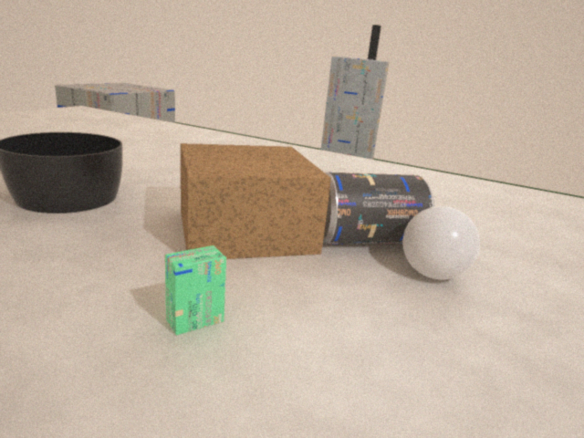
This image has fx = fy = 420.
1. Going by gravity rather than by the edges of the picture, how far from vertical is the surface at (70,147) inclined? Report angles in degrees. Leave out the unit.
4
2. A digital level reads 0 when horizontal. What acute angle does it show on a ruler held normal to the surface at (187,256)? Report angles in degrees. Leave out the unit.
90
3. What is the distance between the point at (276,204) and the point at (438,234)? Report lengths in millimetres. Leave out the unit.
143
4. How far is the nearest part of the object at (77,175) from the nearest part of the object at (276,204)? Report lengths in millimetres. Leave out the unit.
73
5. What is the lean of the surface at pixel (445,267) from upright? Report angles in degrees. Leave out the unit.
18
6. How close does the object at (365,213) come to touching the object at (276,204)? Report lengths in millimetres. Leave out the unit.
5
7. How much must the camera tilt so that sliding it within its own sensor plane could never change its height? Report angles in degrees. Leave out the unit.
69
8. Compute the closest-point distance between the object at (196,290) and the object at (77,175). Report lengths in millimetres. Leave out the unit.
222
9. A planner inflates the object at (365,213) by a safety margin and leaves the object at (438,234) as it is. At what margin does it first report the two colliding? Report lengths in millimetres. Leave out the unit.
7
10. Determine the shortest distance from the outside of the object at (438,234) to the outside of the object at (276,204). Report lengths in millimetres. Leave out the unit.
74
